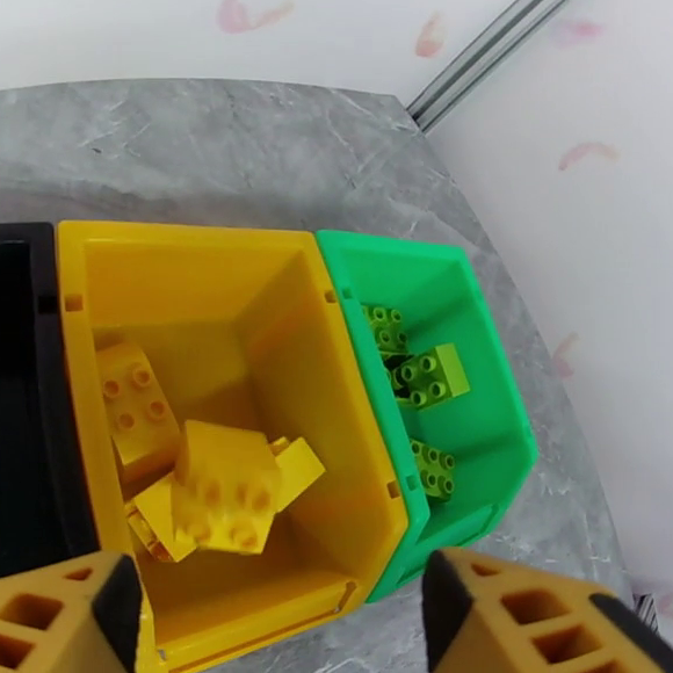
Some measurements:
Suppose the yellow lego at column 142, row 422 was the goal and the gripper had been traveling to the right as the camera sees it. Has it stopped short or overshot?
Overshot.
Moving the yellow lego at column 142, row 422 the least distance sideways to touch a side border, which border, right or left, would it touch?
Left.
In a left-to-right scan of the image, is the yellow bin at column 232, row 312 met after or before the midpoint?
Before.
To push the yellow bin at column 232, row 312 off the farther of the photo's left and right edges, which side of it do I poke, left or right?
Left.
